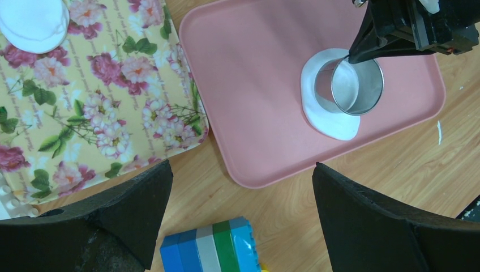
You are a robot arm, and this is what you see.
Q: For someone opposite the camera, to bring the multicoloured brick block at column 212, row 249 closer to the round white dumpling wrapper at column 31, row 24, should I say move it to your left or right? Answer in JSON.
A: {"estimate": "right"}
Q: Someone faces the lens and wants the multicoloured brick block at column 212, row 249. Starting from the round white dumpling wrapper at column 31, row 24, which way should they reach, their left or right? Answer in JSON.
A: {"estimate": "left"}
